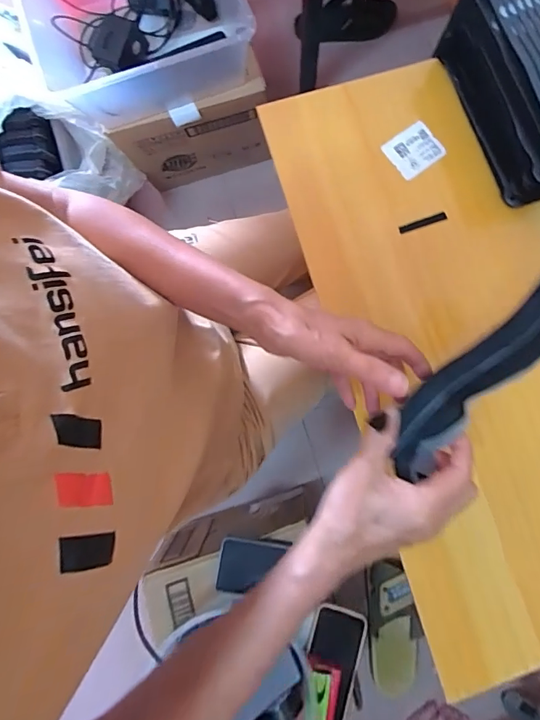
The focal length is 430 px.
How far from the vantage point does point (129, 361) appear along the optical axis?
0.298m

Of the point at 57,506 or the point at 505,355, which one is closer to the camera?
the point at 57,506

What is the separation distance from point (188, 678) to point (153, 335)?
22.9cm

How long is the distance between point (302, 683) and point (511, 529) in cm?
43.1

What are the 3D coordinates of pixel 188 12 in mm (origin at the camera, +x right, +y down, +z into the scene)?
(-147, -614, 621)

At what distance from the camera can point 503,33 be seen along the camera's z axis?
1.002ft

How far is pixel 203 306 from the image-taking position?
0.349 meters

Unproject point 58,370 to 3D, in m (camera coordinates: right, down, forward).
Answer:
(-0.110, -0.003, 0.245)

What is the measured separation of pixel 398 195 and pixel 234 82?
0.415 meters

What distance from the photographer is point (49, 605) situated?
0.240 meters

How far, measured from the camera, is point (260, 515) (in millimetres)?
888

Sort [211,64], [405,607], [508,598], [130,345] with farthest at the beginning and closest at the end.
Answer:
1. [405,607]
2. [211,64]
3. [508,598]
4. [130,345]

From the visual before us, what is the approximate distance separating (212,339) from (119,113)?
0.433 meters

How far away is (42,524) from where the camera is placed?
0.776ft

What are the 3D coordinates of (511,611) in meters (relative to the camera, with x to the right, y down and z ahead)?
(0.229, 0.215, 0.462)

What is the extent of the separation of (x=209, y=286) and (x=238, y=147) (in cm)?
61.4

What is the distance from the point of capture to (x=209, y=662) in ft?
1.194

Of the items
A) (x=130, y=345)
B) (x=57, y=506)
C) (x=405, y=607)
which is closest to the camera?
(x=57, y=506)

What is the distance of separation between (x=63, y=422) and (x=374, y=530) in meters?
0.212

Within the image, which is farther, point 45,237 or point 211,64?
point 211,64

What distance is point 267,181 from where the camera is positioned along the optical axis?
95.3cm

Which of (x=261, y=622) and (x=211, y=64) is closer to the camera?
(x=261, y=622)

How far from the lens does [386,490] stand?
33.2 cm
